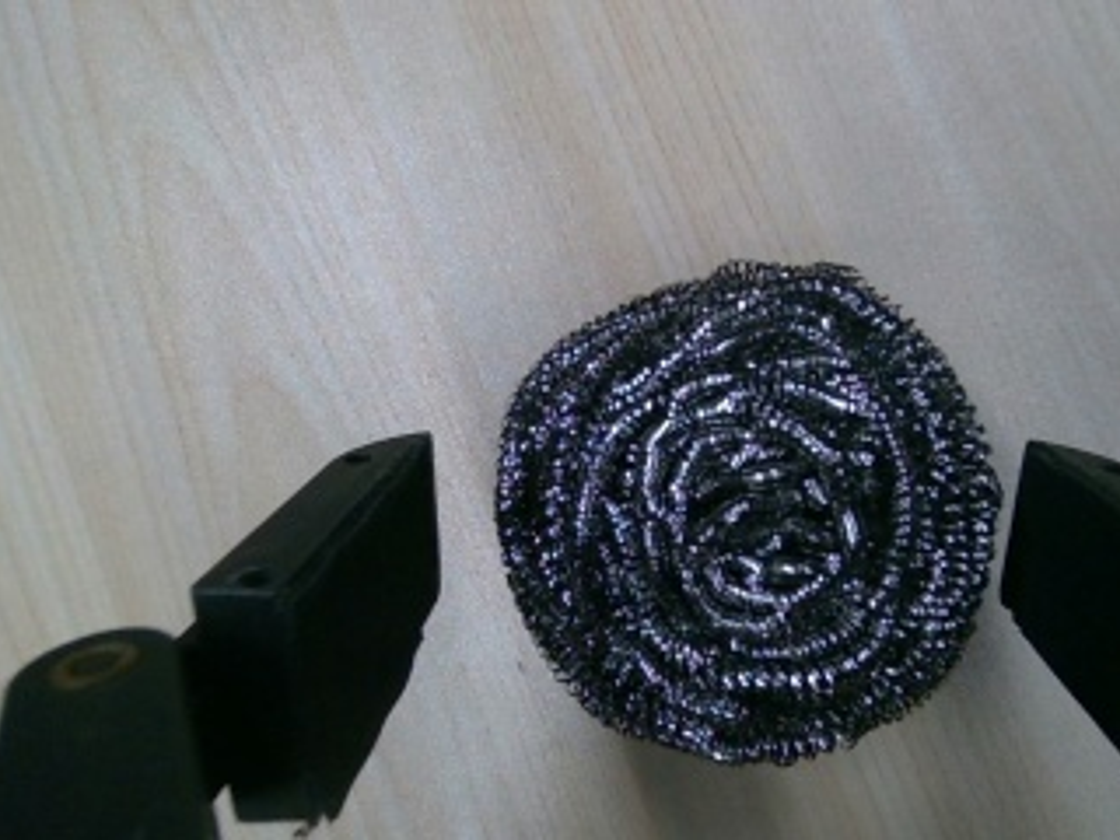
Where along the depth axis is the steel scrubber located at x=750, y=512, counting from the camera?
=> I'd estimate 8.1 centimeters.
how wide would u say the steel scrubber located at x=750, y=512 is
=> I'd say 5.5 centimeters.
